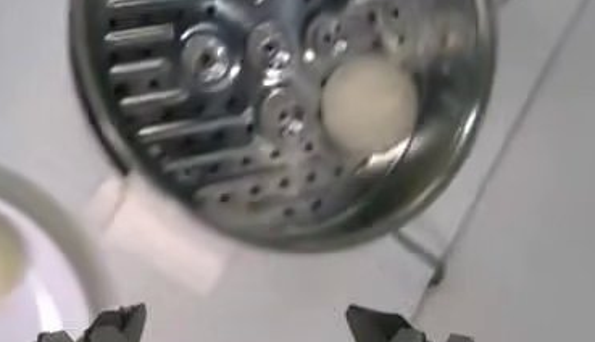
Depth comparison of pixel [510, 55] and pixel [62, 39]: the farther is pixel [510, 55].
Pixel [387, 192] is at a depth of 41.1 centimeters.
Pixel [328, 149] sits 42.9 centimeters from the camera.
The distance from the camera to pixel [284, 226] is 39.6 centimeters.
